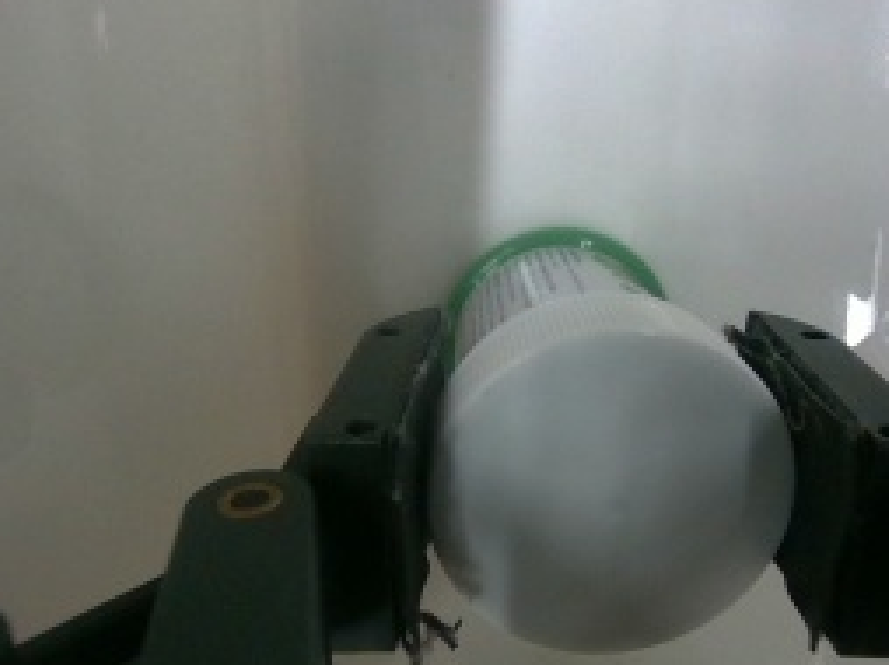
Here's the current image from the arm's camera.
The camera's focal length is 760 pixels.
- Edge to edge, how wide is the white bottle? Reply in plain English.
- Maybe 3.8 cm.
